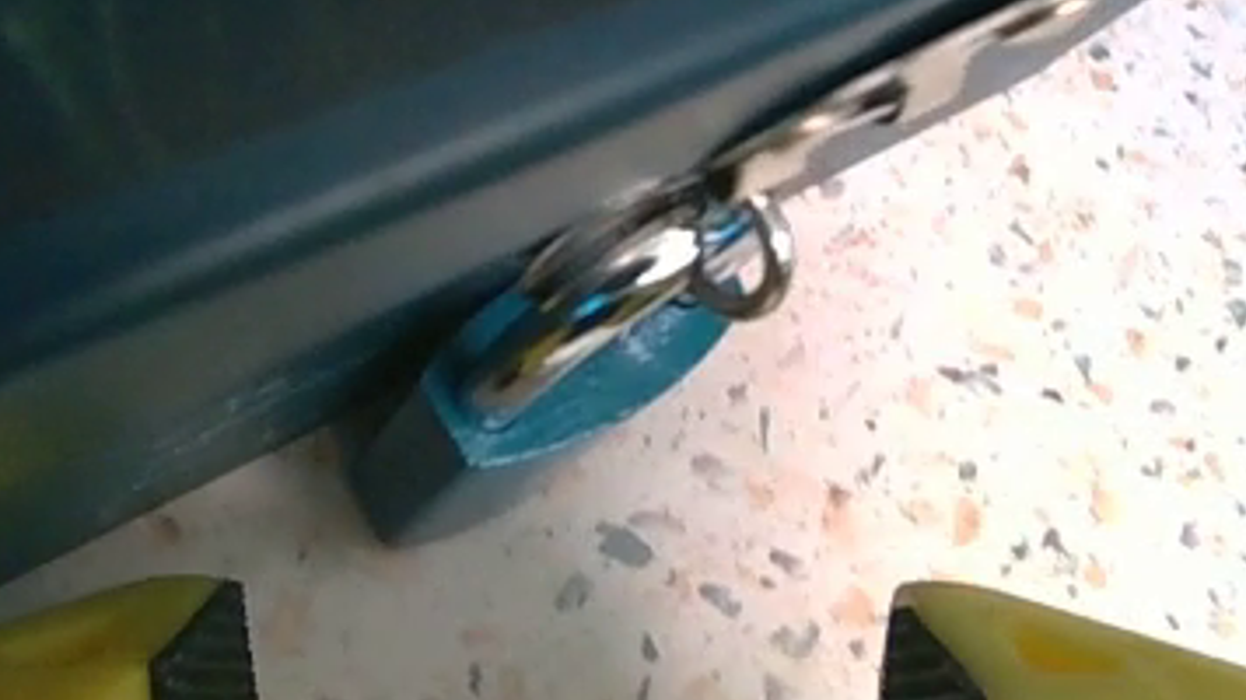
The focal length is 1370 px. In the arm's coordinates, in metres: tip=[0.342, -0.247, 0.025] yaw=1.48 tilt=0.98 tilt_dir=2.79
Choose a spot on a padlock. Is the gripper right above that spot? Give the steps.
Padlock: pixel (533, 376)
Going straight down, the gripper lands at: (497, 669)
Gap right in the image ≈ -0.008 m, ignoring height (the point only appears right of the landing spot because of the viewpoint)
Gap up in the image ≈ 0.013 m
Image right, in the arm's axes = (cos(yaw), sin(yaw)) = (cos(1.48), sin(1.48)) = (0.091, 0.996)
Image up, in the arm's axes = (-sin(yaw), cos(yaw)) = (-0.996, 0.091)
Move = gap right · image right + gap up · image up = -0.008 · (0.091, 0.996) + 0.013 · (-0.996, 0.091) = (-0.014, -0.007) m
Target = tip + move = (0.342, -0.247) + (-0.014, -0.007) = (0.328, -0.254) m
Distance to move = √((-0.014)² + (-0.007)²) = 0.016 m
Lined up (within 0.02 m)? 0.016 < 0.02, so yes
